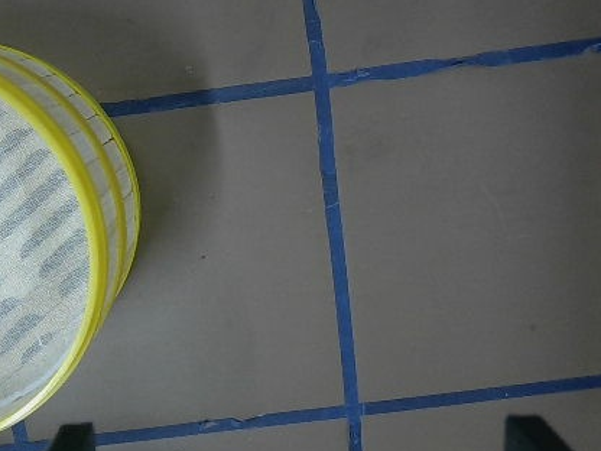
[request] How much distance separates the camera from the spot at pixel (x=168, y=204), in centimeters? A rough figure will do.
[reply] Close to 45 centimeters.
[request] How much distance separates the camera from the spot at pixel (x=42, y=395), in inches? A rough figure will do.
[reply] That's 14 inches.
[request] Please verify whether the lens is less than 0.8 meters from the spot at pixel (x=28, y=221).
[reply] Yes.
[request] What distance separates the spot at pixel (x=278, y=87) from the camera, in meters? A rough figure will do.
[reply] It's roughly 0.44 meters from the lens.
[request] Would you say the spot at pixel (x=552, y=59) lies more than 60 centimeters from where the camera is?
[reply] No.
